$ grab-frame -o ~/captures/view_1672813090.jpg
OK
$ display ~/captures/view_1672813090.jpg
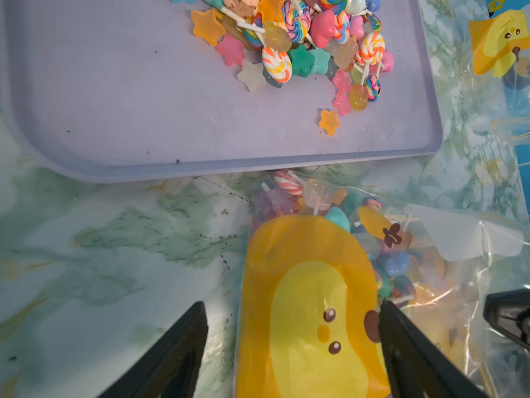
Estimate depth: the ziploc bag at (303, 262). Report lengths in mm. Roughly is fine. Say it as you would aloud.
One hundred thirty-one millimetres.
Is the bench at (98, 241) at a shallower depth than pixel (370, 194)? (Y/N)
Y.
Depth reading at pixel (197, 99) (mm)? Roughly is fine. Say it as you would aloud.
One hundred fifty-one millimetres.
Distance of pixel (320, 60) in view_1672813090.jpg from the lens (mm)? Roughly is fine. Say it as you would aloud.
One hundred eighty-three millimetres.
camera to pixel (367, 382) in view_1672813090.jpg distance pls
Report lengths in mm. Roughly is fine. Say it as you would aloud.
One hundred twenty-nine millimetres.
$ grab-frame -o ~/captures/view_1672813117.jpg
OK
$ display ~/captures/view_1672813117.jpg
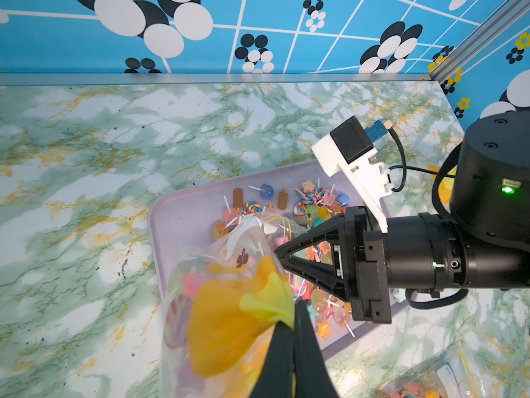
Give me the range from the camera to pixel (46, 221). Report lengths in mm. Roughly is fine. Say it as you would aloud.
Three hundred millimetres.
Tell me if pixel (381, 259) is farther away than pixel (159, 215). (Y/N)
N.
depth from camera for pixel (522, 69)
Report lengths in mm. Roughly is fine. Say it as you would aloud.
Four hundred forty-seven millimetres.
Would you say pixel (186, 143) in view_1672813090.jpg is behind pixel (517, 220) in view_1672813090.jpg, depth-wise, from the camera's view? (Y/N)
N.
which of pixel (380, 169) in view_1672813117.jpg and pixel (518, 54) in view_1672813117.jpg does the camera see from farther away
Pixel (518, 54) in view_1672813117.jpg.
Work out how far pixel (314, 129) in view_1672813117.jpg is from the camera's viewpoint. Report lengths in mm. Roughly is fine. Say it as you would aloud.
Four hundred twenty-nine millimetres.
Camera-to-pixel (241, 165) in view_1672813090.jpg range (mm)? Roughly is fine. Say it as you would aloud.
One hundred sixty millimetres.
